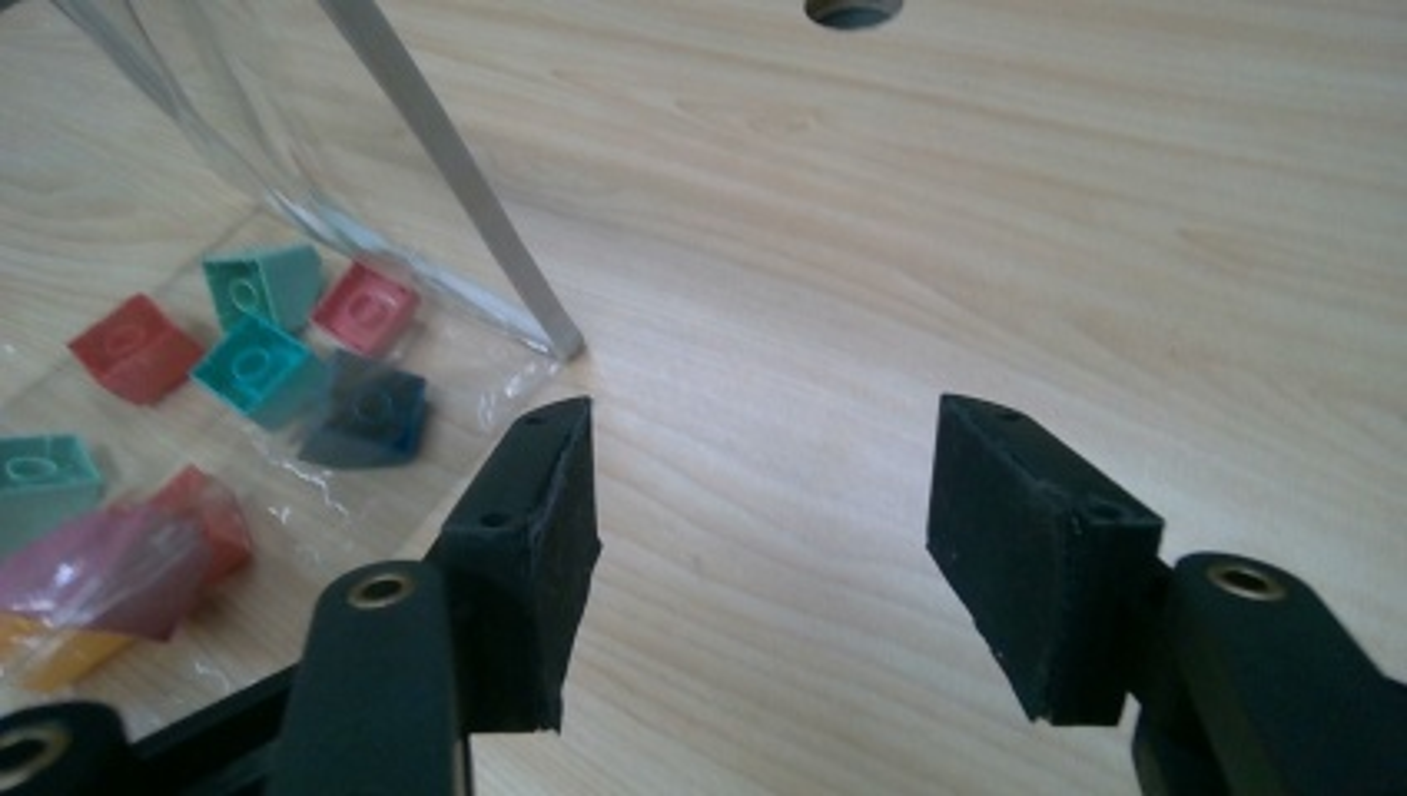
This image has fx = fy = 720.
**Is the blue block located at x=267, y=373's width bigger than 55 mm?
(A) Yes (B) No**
(B)

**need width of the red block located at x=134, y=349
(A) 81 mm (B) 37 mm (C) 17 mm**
(B)

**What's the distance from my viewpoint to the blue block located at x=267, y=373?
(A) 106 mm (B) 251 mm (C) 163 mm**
(B)

